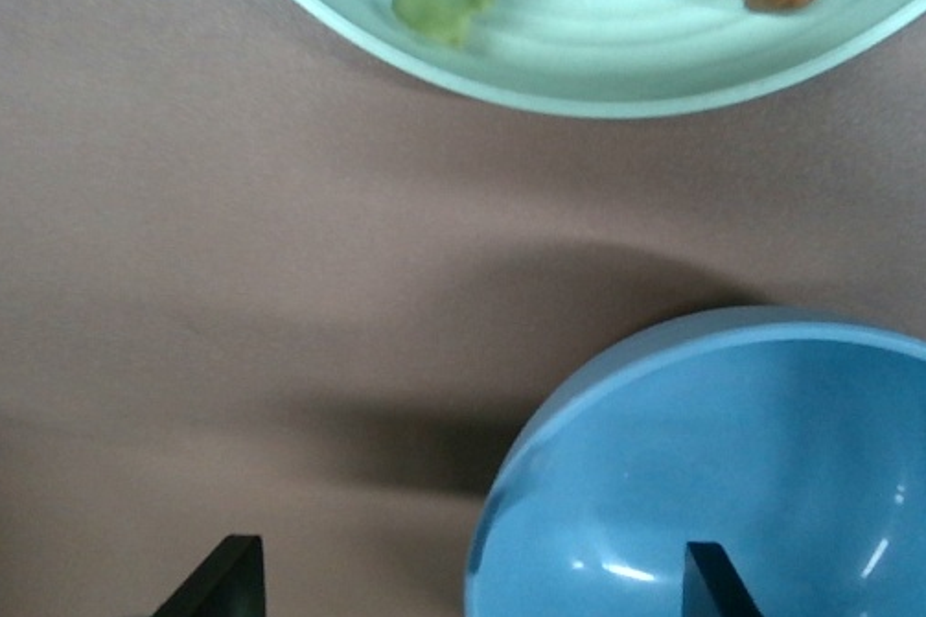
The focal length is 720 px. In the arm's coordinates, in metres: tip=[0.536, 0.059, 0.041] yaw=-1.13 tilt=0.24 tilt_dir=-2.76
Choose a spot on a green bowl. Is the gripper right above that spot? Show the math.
Green bowl: at (577, 39)
Spot straight below the gripper: (474, 579)
Gap right in the image: about 0.026 m
Gap up in the image: about 0.117 m
Image right, in the arm's axes = (cos(yaw), sin(yaw)) = (cos(-1.13), sin(-1.13)) = (0.427, -0.904)
Image up, in the arm's axes = (-sin(yaw), cos(yaw)) = (0.904, 0.427)
Move = gap right * image right + gap up * image up = 0.026 * (0.427, -0.904) + 0.117 * (0.904, 0.427) = (0.117, 0.026) m
Goal = tip + move = (0.536, 0.059) + (0.117, 0.026) = (0.653, 0.085) m
Distance to move = sqrt(0.117^2 + 0.026^2) = 0.120 m
Lined up (within 0.02 m)? 0.120 >= 0.02, so no
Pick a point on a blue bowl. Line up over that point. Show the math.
Blue bowl: at (891, 505)
Spot straight below the gripper: (474, 579)
Gap right in the image: about 0.111 m
Gap up in the image: about -0.004 m
Image right, in the arm's axes = (cos(yaw), sin(yaw)) = (cos(-1.13), sin(-1.13)) = (0.427, -0.904)
Image up, in the arm's axes = (-sin(yaw), cos(yaw)) = (0.904, 0.427)
Move = gap right * image right + gap up * image up = 0.111 * (0.427, -0.904) + (-0.004) * (0.904, 0.427) = (0.044, -0.102) m
Goal = tip + move = (0.536, 0.059) + (0.044, -0.102) = (0.580, -0.043) m
Distance to move = sqrt(0.044^2 + (-0.102)^2) = 0.111 m
Lined up before the move (within 0.02 m)? 0.111 >= 0.02, so no
